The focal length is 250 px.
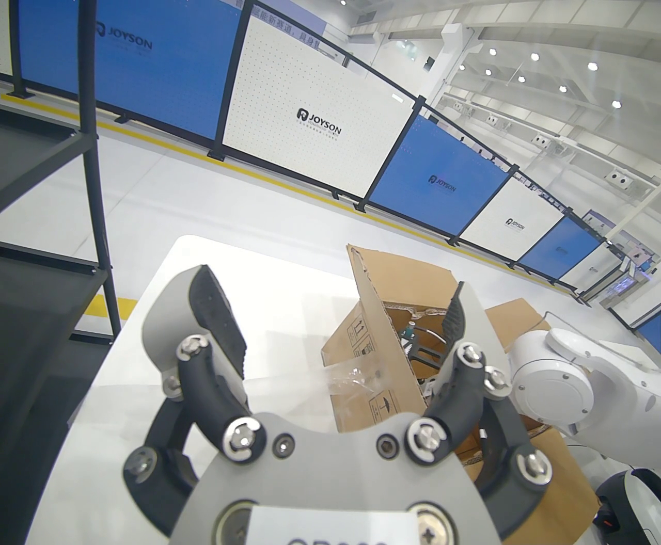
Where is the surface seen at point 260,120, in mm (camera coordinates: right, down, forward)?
(-623, -1280, 2014)

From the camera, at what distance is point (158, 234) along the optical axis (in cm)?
131.0

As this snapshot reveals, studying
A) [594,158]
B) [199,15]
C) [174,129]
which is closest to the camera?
[199,15]

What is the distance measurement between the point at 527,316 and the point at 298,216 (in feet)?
5.919

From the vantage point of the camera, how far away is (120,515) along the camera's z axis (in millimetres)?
226

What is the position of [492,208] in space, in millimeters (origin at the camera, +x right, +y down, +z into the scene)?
(1849, -768, 2837)

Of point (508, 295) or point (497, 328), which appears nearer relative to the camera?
point (497, 328)

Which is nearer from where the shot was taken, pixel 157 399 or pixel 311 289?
pixel 157 399

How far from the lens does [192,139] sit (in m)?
2.067

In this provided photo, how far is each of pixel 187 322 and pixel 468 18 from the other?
6624 millimetres

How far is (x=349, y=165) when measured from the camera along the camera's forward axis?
2.363 metres

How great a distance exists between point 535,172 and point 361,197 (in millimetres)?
4263

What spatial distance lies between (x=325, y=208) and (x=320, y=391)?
2122 mm

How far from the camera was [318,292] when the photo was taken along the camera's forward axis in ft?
1.974

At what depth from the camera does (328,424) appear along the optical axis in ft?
1.279

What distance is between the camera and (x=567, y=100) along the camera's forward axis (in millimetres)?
4259

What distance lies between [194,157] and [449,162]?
2.351m

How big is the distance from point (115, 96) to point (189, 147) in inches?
24.01

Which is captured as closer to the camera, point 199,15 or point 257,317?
point 257,317

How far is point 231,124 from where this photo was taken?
6.595 feet

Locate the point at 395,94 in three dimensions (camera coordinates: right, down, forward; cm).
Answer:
(49.7, -146.4, 196.2)

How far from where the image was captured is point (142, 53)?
159.1cm

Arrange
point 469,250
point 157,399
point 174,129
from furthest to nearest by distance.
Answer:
point 469,250
point 174,129
point 157,399
